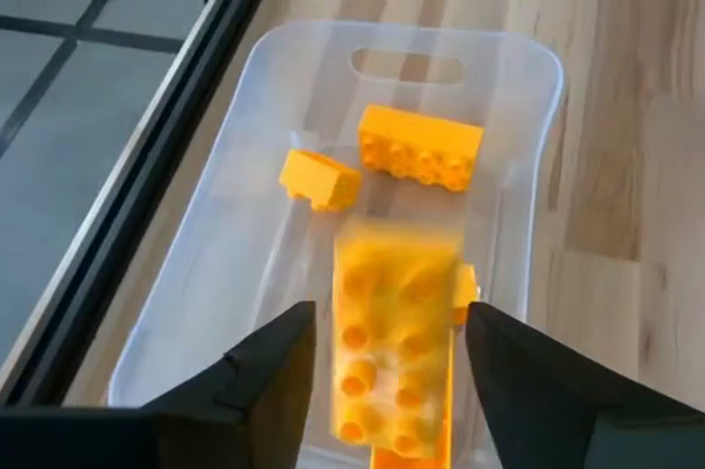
(1) With respect to the gripper, is the tub located at (193, 293) located on the left or on the right?
Solution: Left, that's it.
(2) How far does the arm still need to advance before the fingertips are even with the tub located at (193, 293) in inches? Round it.
Solution: About 5 inches.
(3) distance from camera to the blurred yellow-orange brick located at (391, 344) in inches? Round it.
Solution: Somewhere near 5 inches.
